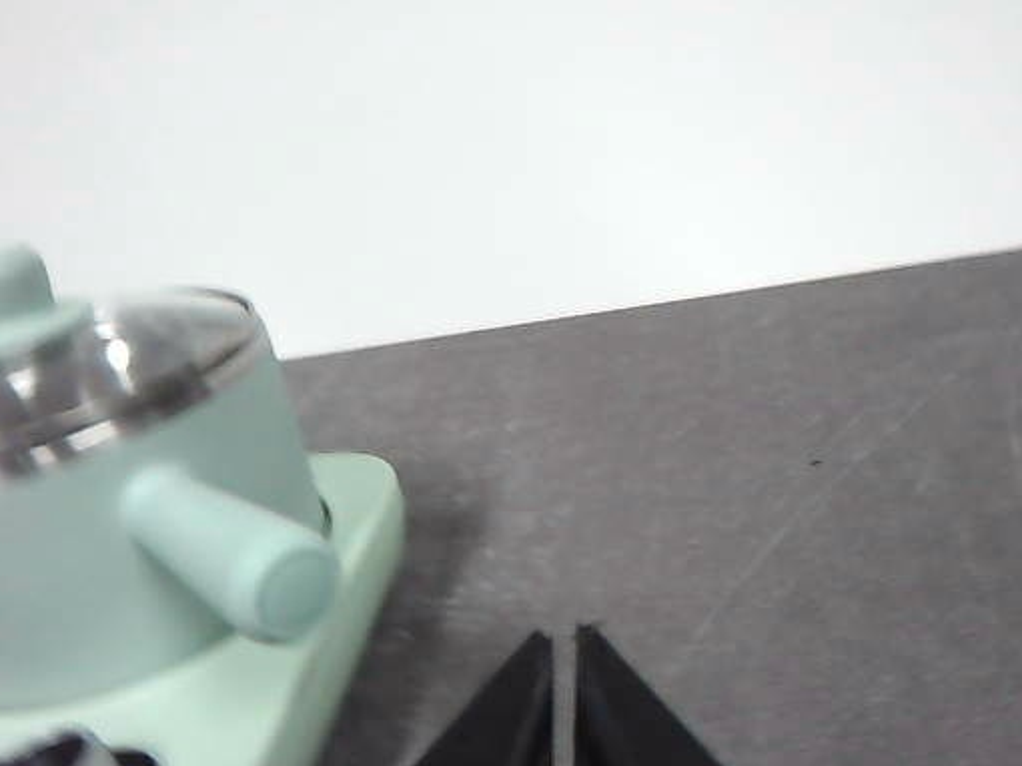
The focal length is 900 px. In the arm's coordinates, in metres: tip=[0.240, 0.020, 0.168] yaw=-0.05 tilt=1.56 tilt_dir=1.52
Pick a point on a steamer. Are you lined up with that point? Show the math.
Steamer: pixel (85, 510)
Going straight down, the gripper lands: below the image
Offset right in the image ≈ -0.152 m
Offset up in the image ≈ 0.149 m
Image right, in the arm's axes = (cos(yaw), sin(yaw)) = (cos(-0.05), sin(-0.05)) = (0.999, -0.050)
Image up, in the arm's axes = (-sin(yaw), cos(yaw)) = (0.050, 0.999)
Move = offset right × image right + offset up × image up = -0.152 × (0.999, -0.050) + 0.149 × (0.050, 0.999) = (-0.144, 0.156) m
Goal = tip + move = (0.240, 0.020) + (-0.144, 0.156) = (0.096, 0.176) m
Length of the move = √((-0.144)² + 0.156²) = 0.212 m
Lined up (within 0.02 m)? 0.212 ≥ 0.02, so no
